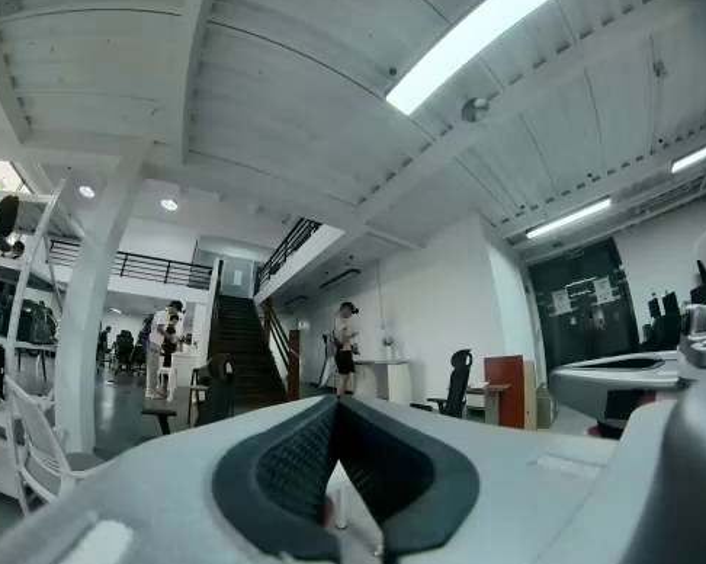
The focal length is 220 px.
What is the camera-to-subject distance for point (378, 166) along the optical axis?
2092 millimetres

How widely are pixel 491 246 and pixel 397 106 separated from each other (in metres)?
2.34

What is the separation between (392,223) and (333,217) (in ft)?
3.24

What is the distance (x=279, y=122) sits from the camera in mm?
1531

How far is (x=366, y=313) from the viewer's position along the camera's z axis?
4.20 metres

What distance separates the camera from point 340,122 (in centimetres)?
159.6

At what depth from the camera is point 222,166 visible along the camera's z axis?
1782 mm

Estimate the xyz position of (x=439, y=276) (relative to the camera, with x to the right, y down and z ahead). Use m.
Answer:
(1.257, -0.078, 3.105)

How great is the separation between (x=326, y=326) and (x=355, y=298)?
1193 millimetres

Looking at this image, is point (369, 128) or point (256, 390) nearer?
point (369, 128)

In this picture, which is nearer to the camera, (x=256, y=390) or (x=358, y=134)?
(x=358, y=134)

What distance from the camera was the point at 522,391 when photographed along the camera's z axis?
1862 millimetres

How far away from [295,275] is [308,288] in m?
1.29

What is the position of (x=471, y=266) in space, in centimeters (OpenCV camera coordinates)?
(155.6, -20.6, 272.6)

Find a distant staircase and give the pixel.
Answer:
(243, 346)

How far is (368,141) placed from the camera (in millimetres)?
1797

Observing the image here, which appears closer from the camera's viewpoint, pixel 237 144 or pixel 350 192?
pixel 237 144

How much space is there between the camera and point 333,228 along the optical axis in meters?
3.04
